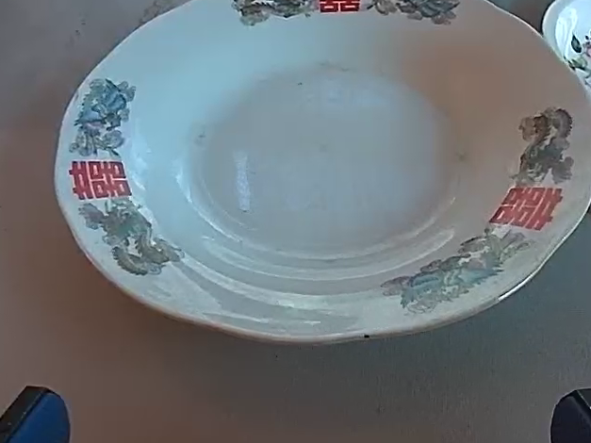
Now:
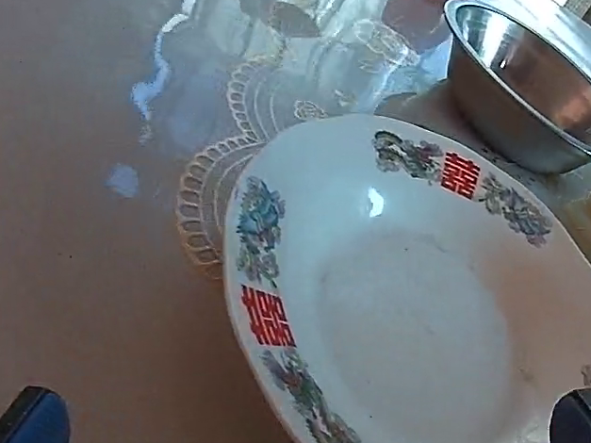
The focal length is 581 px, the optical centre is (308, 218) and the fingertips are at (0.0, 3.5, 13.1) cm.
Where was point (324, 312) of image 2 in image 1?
[199, 168]
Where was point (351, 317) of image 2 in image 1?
[234, 164]
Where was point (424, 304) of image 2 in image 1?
[327, 125]
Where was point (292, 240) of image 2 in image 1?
[145, 115]
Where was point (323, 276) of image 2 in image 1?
[198, 137]
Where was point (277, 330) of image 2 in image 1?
[108, 185]
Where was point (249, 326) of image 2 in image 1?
[73, 191]
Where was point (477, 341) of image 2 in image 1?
[396, 140]
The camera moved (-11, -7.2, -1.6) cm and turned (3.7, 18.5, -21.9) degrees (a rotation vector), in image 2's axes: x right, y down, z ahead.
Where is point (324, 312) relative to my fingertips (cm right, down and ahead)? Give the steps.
Match in image 1: (199, 168)
Lens distortion: small
Corrected for the turn = (199, 168) rotated by (-3.7, -18.5, 21.9) degrees = (15, 122)
Disparity in x = 15 - 324 = -309 px
Pixels from centre = 15 - 308 = -293 px
Depth = (focal length * move right - pixels from centre * move ahead) / disparity = (581 * (-11) - (-293) * (-1.6)) / (-309) = (-6391 - 468.8) / (-309) = -6859.8 / (-309) = 22.2 cm
Right of the camera = (x - centre x) * depth / focal length = (324 - 308) * 22.2 / 581 = 0.6 cm
Down from the camera = (y - centre y) * depth / focal length = (312 - 218) * 22.2 / 581 = 3.6 cm
From the fingertips = (right, down, depth) - fingertips = (0.6, 3.6, 22.2) - (0.0, 3.5, 13.1) = (0.6, 0.1, 9.1) cm
Between the fingers? no
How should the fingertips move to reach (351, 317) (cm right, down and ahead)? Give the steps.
Match in image 1: (234, 164)
Lens distortion: small
Corrected for the turn = (234, 164) rotated by (-3.7, -18.5, 21.9) degrees = (55, 134)
Disparity in x = 55 - 351 = -296 px
Pixels from centre = 55 - 308 = -253 px
Depth = (focal length * move right - pixels from centre * move ahead) / disparity = (581 * (-11) - (-253) * (-1.6)) / (-296) = (-6391 - 404.8) / (-296) = -6795.8 / (-296) = 23.0 cm
Right of the camera = (x - centre x) * depth / focal length = (351 - 308) * 23.0 / 581 = 1.7 cm
Down from the camera = (y - centre y) * depth / focal length = (317 - 218) * 23.0 / 581 = 3.9 cm
From the fingertips = (right, down, depth) - fingertips = (1.7, 3.9, 23.0) - (0.0, 3.5, 13.1) = (1.7, 0.4, 9.9) cm
Between the fingers? no
